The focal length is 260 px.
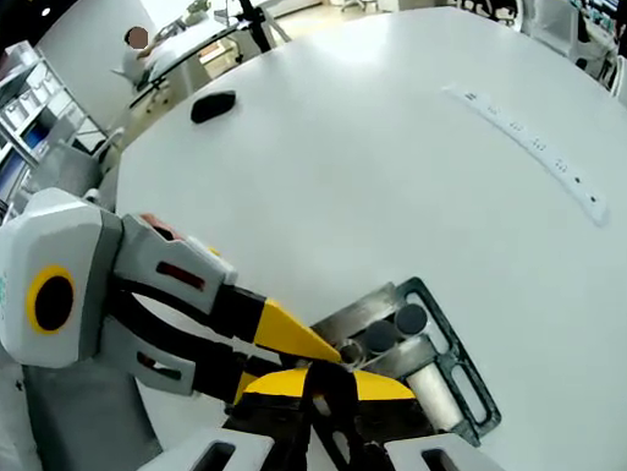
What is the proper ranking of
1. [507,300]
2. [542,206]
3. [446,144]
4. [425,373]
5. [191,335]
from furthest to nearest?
[446,144] > [542,206] > [507,300] > [425,373] > [191,335]

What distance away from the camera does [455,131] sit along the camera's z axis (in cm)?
27.4

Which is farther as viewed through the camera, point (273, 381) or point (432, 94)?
point (432, 94)

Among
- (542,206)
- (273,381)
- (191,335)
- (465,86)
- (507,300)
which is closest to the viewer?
(273,381)

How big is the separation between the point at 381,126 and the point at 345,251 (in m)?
0.177

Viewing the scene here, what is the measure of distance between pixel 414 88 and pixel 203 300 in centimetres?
39.5

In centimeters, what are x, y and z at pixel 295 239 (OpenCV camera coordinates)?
(-1.8, 0.4, 25.4)

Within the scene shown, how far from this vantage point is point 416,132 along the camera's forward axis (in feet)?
0.937

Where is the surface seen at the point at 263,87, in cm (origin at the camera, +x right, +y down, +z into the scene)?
(-9.7, -27.9, 42.7)

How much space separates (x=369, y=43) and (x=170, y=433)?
0.735 metres

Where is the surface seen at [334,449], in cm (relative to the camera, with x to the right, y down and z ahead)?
(1.4, 16.8, 15.3)

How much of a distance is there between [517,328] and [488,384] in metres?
0.055

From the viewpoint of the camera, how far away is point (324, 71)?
0.406 meters

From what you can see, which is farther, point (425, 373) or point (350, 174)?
point (350, 174)

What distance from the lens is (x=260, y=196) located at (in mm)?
293

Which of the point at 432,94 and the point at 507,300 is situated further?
the point at 432,94

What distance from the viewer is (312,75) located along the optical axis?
0.408m

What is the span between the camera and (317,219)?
25.9 cm

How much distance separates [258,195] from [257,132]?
122 millimetres

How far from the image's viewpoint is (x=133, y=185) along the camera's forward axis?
1.304 feet

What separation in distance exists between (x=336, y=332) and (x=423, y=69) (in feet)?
1.452

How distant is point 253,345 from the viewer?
0.702 feet

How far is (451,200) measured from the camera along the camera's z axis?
0.233 m
